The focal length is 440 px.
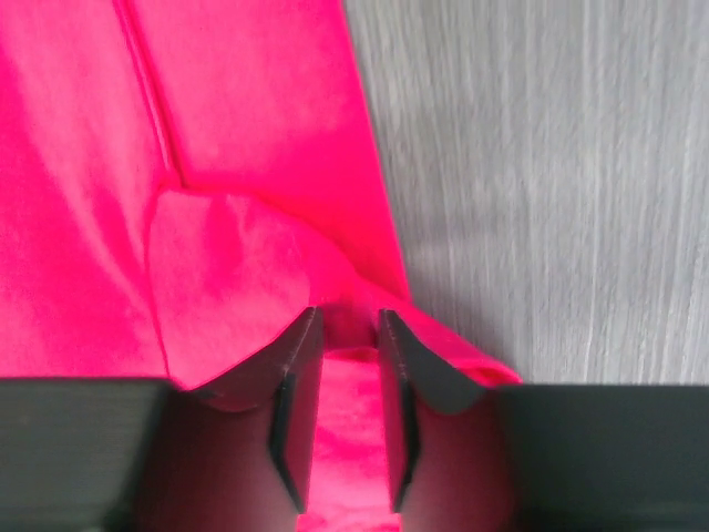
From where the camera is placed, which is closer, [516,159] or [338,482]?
[516,159]

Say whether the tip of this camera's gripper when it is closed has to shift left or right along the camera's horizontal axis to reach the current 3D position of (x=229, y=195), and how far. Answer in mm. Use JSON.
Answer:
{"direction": "left", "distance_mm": 47}

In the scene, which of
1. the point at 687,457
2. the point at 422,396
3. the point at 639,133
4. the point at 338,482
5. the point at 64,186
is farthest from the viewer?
the point at 338,482

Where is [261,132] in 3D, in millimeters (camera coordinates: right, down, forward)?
(-37, -52, 170)

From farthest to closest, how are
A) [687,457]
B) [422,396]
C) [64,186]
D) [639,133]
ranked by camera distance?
[639,133] > [64,186] > [422,396] > [687,457]

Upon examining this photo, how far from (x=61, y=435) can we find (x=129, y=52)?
6.45 inches

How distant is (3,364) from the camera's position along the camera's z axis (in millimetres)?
183

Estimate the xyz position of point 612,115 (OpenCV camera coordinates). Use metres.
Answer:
(0.109, -0.064, 0.184)

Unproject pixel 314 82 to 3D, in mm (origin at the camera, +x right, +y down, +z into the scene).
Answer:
(-16, -69, 164)

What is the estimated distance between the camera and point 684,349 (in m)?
0.241

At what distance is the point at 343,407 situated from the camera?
0.207 meters

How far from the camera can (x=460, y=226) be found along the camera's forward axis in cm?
19.7

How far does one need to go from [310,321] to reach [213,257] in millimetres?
72

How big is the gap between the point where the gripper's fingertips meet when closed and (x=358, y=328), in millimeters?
20

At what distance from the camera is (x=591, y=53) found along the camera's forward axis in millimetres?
173

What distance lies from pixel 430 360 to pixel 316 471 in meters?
0.154

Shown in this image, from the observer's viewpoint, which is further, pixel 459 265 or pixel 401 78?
pixel 459 265

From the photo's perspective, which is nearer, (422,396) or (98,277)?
(422,396)

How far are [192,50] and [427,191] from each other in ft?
0.351

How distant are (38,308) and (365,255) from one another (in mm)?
138

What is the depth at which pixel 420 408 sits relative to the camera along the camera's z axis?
67mm

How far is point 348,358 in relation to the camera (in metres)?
0.190

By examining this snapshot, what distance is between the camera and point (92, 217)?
17.3cm

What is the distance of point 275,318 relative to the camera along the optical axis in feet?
0.599

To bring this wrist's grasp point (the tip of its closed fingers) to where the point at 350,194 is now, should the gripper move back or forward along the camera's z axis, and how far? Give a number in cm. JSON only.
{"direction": "forward", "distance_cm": 3.2}

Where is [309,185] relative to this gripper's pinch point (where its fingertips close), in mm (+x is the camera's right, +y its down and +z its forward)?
(-16, -51, 28)

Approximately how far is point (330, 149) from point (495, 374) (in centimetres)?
12.6
